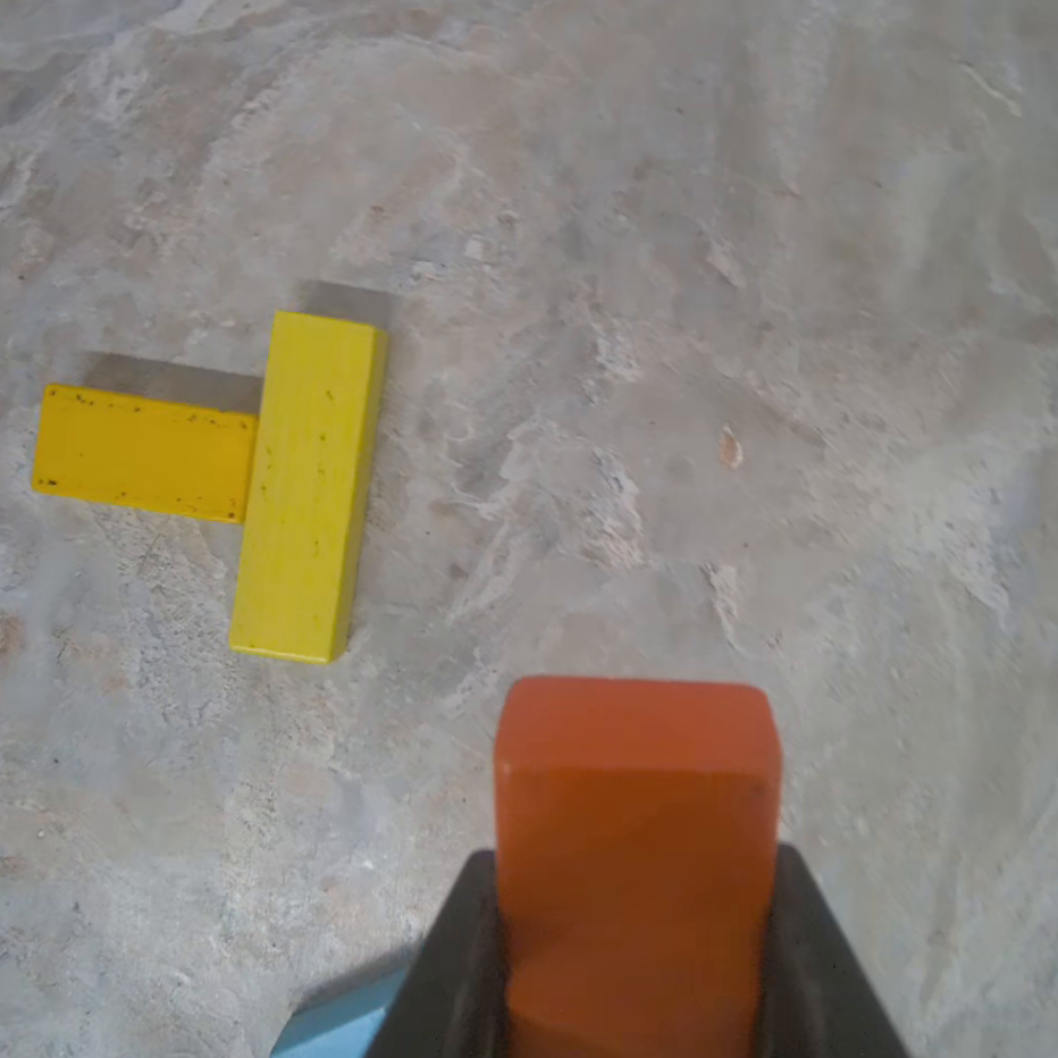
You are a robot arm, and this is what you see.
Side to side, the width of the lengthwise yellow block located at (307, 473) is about 1.3 inches.
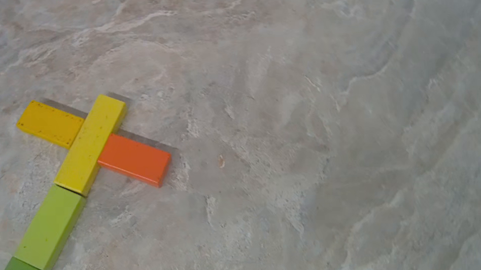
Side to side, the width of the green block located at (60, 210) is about 1.3 inches.
